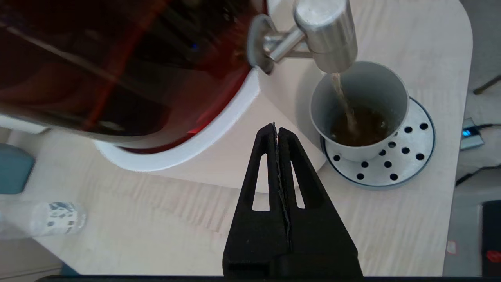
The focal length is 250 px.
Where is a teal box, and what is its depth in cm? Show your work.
Position in the image: (14, 168)
Endpoints: (17, 147), (17, 193)
Apparent span = 193 - 147 = 46 px
Actual span: about 13.6 cm
Distance = focal length * actual span / apparent span = 250 * 13.6 / 46 = 73.9 cm
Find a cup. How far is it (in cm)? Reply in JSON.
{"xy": [376, 84], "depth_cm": 22.7}
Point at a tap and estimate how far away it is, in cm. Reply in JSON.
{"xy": [325, 35], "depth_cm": 12.7}
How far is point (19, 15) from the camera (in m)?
0.090
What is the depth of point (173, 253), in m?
0.439
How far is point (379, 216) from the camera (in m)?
0.313
